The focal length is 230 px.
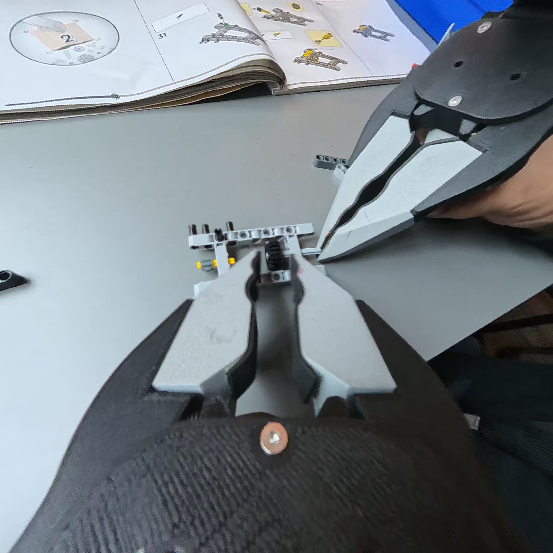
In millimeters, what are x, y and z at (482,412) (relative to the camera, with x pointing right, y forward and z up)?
(127, 143, -84)

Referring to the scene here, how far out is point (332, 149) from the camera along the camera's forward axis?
22.5cm

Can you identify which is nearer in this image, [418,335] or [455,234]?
[418,335]

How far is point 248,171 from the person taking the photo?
195 mm

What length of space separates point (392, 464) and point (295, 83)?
1.023 ft

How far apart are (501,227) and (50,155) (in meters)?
0.388

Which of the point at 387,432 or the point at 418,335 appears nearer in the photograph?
the point at 387,432

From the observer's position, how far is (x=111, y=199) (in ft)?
0.533

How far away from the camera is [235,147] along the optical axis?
0.663 feet

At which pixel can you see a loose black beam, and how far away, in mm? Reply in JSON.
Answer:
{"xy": [9, 278], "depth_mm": 125}

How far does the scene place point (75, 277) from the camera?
140 mm

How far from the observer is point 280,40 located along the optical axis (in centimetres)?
26.8

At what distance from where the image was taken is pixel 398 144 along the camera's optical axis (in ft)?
0.469

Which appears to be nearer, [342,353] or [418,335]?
[342,353]

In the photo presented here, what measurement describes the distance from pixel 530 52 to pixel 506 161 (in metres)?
0.053

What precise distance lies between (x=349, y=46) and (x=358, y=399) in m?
0.407

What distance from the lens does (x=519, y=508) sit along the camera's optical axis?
0.327ft

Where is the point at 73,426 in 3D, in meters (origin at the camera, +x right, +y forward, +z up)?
(-0.100, 0.114, -0.074)

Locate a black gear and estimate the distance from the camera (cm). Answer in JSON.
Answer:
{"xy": [274, 255], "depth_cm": 15.2}

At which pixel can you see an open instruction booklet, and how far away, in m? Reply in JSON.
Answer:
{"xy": [150, 60], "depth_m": 0.207}
